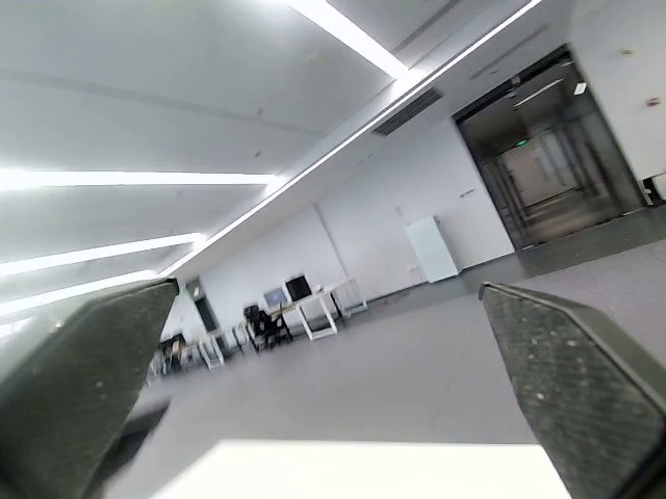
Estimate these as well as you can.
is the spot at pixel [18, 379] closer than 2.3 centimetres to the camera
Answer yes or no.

No.

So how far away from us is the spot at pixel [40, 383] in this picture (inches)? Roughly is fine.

About 2 inches.

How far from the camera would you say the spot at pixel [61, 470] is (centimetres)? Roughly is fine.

The spot at pixel [61, 470] sits about 5 centimetres away.

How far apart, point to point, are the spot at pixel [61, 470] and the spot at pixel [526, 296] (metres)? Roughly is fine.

The distance is about 0.10 metres.

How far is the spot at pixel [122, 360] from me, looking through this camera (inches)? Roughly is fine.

Roughly 3 inches.

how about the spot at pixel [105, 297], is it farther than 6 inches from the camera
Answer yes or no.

No.

